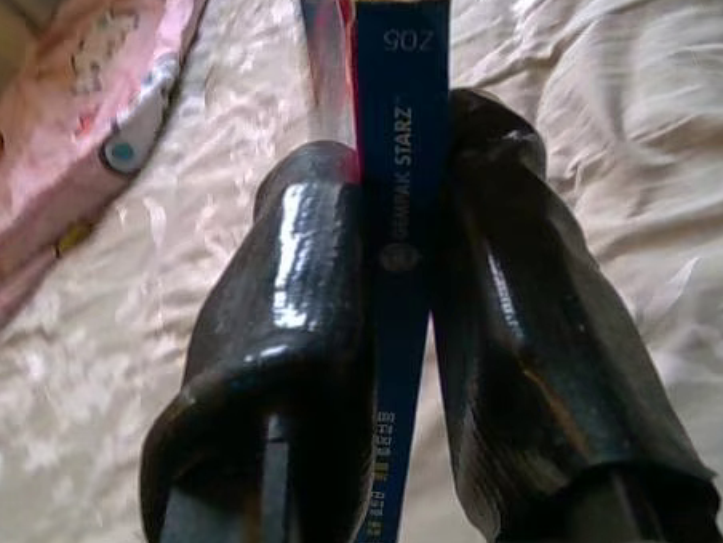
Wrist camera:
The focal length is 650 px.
Operator: The spot at pixel x=143, y=95 from the spot at pixel x=423, y=276, distance (cm)? No need to be exact.
Robot: About 83 centimeters apart.
Operator: I need the depth offset of the spot at pixel x=143, y=95 relative to the spot at pixel x=423, y=276, please. In cm, please. No need to be exact.
Robot: 74 centimeters.
Operator: The spot at pixel x=120, y=420 is how far from the spot at pixel x=88, y=68 (cm)? No need to be exact.
Robot: roughly 75 centimeters
